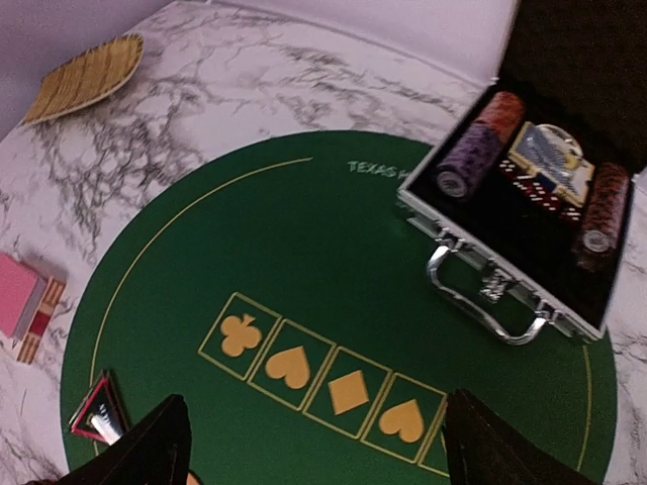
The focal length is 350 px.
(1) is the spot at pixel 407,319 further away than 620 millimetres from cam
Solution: no
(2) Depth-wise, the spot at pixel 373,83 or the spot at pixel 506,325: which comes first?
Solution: the spot at pixel 506,325
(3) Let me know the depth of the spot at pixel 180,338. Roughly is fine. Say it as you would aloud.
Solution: two hundred fifty-one millimetres
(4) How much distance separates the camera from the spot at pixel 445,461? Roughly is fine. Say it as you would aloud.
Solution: two hundred millimetres
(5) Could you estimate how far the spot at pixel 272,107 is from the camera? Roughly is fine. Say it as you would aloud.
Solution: three hundred sixty-four millimetres
